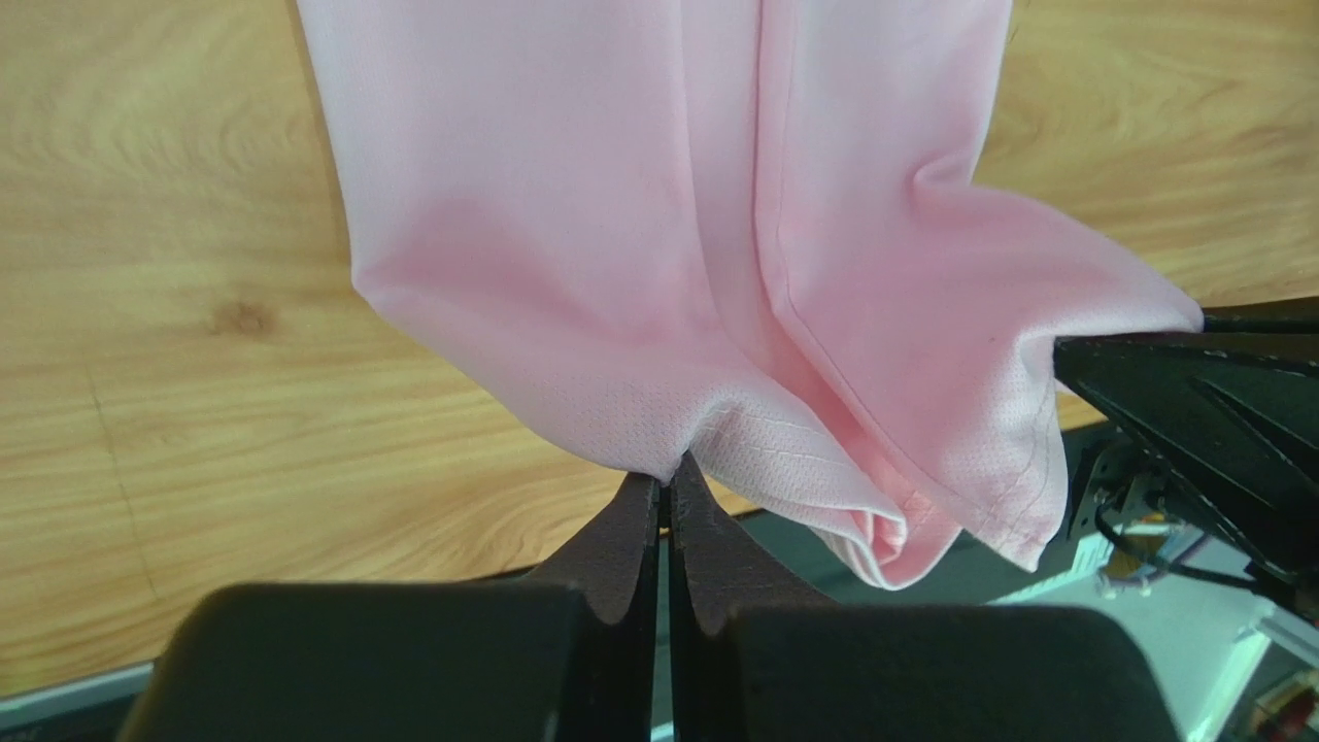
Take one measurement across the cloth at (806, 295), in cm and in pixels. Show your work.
Real size ≈ 22.5 cm
Edges: (361, 295), (1185, 295)
Size in pixels = 1185 − 361 = 824 px
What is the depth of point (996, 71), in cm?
25.8
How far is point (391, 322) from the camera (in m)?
0.198
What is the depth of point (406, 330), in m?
0.198
